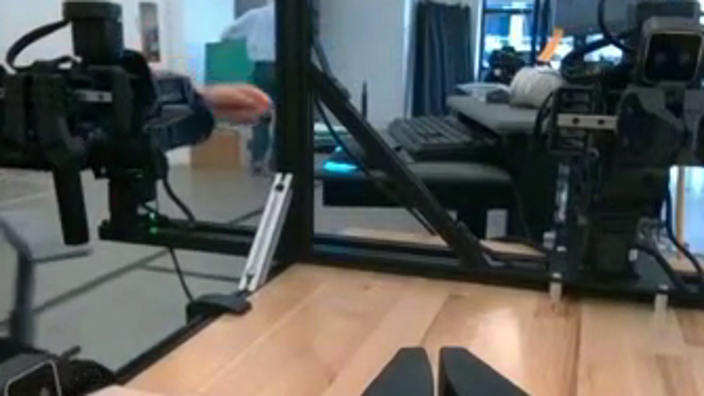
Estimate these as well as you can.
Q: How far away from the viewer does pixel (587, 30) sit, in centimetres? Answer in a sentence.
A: The camera sees pixel (587, 30) at a depth of 128.9 centimeters.
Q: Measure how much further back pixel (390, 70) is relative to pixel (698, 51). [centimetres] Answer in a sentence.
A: The offset in depth of pixel (390, 70) relative to pixel (698, 51) is 523.1 centimeters.
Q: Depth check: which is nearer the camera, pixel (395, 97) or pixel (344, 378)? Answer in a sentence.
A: In the depth comparison of pixel (395, 97) and pixel (344, 378), the closer one is pixel (344, 378).
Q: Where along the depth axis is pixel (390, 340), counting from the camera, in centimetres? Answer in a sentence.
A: The distance from the camera to pixel (390, 340) is 60.6 centimeters.
